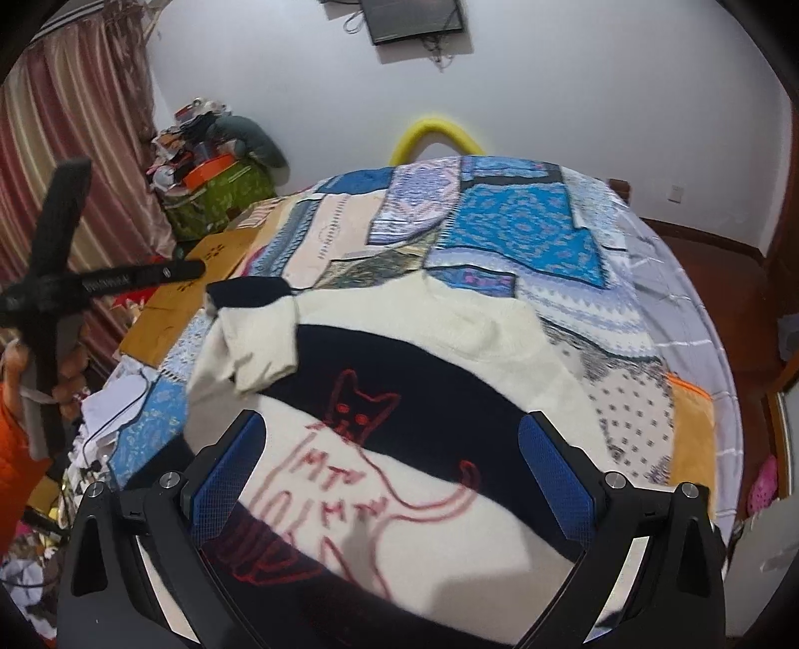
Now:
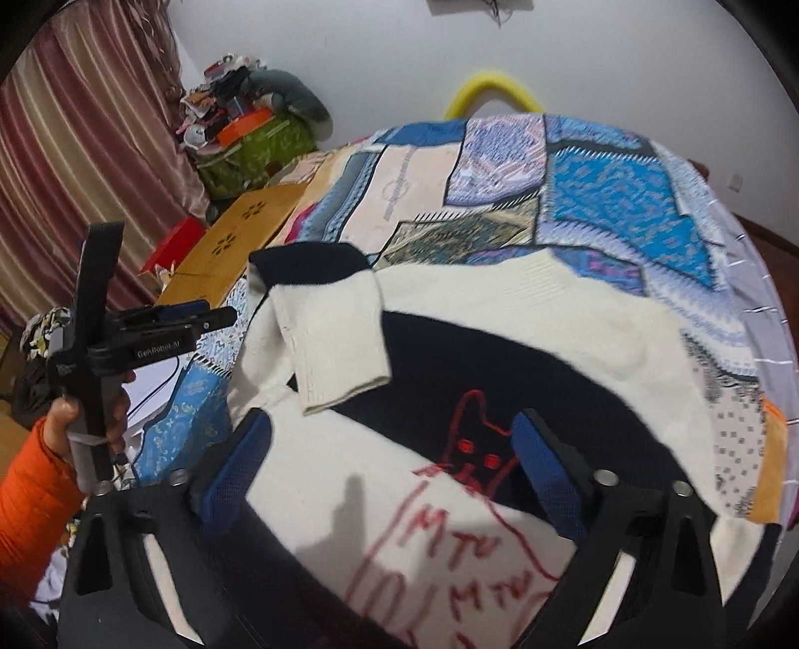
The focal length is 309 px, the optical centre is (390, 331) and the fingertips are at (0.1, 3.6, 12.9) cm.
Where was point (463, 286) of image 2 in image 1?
[355, 302]
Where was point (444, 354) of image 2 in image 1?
[334, 348]
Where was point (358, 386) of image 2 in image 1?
[274, 374]
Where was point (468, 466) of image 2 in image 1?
[343, 422]
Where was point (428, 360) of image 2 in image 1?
[323, 353]
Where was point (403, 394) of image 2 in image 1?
[305, 378]
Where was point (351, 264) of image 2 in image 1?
[278, 291]
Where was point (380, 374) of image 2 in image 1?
[289, 364]
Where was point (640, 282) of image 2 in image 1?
[511, 287]
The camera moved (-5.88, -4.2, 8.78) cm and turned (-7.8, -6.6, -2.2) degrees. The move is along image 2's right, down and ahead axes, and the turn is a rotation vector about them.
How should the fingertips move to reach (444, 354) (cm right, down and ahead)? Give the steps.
In image 1: (334, 348)
Lens distortion: small
Corrected for the turn = (334, 348) rotated by (7.8, 6.6, 2.2) degrees = (370, 304)
Shift in x = 370 - 444 = -74 px
Pixels from centre = 370 - 390 = -20 px
Depth = (focal length · move right - pixels from centre · move ahead) / shift = (309 · (-5.88) - (-20) · 8.78) / (-74) = (-1816.92 - (-175.6)) / (-74) = -1641.32 / (-74) = 22.2 cm
Right of the camera = (x - centre x) · depth / focal length = (444 - 390) · 22.2 / 309 = 3.9 cm
Down from the camera = (y - centre y) · depth / focal length = (354 - 331) · 22.2 / 309 = 1.7 cm
Offset = (right, down, depth) - fingertips = (3.9, 1.7, 22.2) - (0.1, 3.6, 12.9) = (3.8, -1.9, 9.3) cm
Would closing now pinch that exact spot? no
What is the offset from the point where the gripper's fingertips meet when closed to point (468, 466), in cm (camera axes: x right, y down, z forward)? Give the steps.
In image 1: (343, 422)
Lens distortion: too large to triangulate
Depth by eye ≈ 17.3 cm
Right of the camera ≈ 4.8 cm
Down from the camera ≈ 8.3 cm
Offset = (right, down, depth) - fingertips = (4.8, 8.3, 17.3) - (0.1, 3.6, 12.9) = (4.7, 4.7, 4.4) cm
Would closing now pinch that exact spot? no
